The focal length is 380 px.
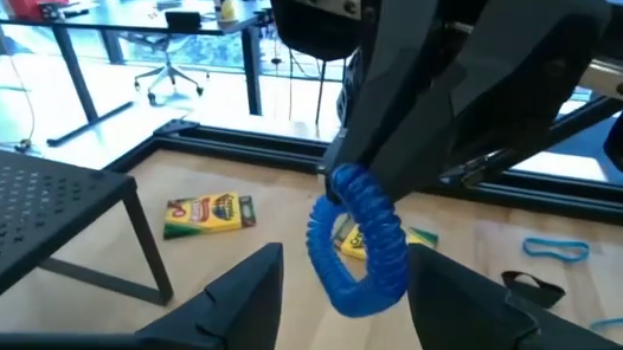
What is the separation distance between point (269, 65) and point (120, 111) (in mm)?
1358

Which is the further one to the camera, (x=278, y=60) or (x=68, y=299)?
(x=278, y=60)

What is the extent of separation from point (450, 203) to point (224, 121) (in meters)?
0.446

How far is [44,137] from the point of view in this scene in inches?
99.58

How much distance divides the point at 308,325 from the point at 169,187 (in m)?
0.322

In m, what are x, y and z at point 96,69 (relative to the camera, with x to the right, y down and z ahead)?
(-2.067, -1.017, 3.693)

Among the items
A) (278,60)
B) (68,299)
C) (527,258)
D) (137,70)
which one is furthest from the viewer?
(137,70)

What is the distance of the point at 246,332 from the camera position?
66 millimetres

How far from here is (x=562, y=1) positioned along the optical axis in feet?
0.349

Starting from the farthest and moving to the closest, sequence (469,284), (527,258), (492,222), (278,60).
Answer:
(278,60)
(492,222)
(527,258)
(469,284)

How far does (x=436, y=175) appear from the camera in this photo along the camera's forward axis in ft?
0.399

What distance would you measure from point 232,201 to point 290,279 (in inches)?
6.23

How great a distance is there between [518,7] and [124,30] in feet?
7.160

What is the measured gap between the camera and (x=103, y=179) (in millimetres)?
311

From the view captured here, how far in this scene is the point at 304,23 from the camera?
0.615ft

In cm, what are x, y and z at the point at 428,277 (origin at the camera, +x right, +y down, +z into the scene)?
(2.7, 2.4, 8.9)

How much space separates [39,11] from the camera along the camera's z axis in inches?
84.14

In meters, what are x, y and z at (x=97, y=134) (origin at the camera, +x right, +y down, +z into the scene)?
(-1.475, -0.281, 2.631)

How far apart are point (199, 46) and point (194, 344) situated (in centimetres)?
371.1

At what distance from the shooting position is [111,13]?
218.5 cm

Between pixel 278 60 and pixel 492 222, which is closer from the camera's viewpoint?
pixel 492 222

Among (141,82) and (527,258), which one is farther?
(141,82)

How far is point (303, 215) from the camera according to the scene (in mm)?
512
